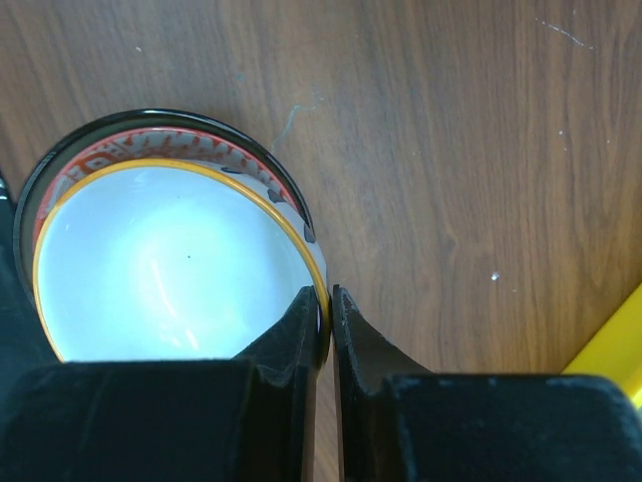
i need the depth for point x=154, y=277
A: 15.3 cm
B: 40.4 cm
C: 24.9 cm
A
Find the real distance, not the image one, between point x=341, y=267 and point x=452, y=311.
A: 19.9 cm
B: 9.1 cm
B
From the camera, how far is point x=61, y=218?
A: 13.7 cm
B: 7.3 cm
A
